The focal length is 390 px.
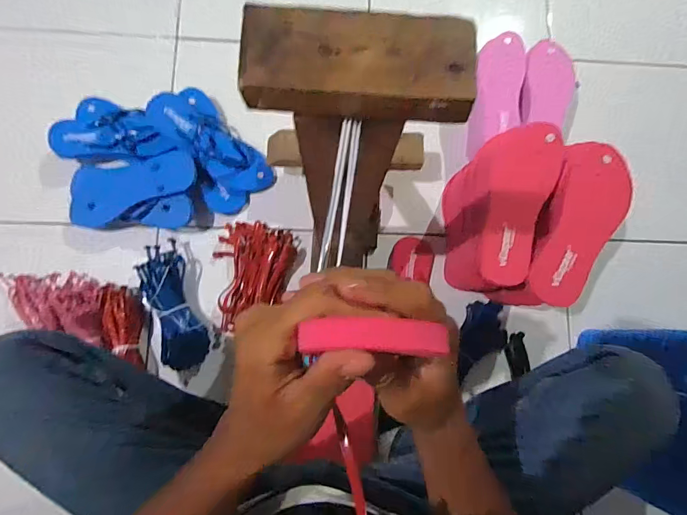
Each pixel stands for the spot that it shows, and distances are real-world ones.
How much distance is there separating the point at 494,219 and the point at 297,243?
1.178ft

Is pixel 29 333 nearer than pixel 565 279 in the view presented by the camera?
Yes

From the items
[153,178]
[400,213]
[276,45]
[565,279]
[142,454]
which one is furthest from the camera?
[400,213]

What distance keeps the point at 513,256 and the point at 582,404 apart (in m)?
0.205

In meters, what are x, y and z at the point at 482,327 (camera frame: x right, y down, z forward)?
(0.254, 0.127, 0.720)

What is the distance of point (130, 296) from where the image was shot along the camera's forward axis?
692mm

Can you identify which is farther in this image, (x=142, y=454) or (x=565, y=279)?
(x=565, y=279)

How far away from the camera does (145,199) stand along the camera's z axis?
26.73 inches

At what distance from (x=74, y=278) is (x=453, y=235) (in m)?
0.683

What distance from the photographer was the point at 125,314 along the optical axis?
0.675 metres

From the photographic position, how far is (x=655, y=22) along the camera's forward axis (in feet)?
2.993

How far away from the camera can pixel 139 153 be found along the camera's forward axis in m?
0.720

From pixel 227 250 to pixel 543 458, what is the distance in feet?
1.926

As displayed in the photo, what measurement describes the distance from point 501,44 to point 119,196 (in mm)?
744

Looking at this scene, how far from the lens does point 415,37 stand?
22.2cm

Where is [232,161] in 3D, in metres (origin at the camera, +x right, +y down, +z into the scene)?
(-0.209, -0.180, 0.737)

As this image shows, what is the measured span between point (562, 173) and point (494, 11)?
63.2 centimetres

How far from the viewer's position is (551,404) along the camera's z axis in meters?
0.416

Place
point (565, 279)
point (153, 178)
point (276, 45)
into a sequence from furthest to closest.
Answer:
point (153, 178)
point (565, 279)
point (276, 45)

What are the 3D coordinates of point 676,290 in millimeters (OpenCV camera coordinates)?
(703, 71, 830)

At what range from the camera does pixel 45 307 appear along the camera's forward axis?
2.165 ft

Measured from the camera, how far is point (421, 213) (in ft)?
2.585

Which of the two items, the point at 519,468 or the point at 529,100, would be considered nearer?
the point at 519,468
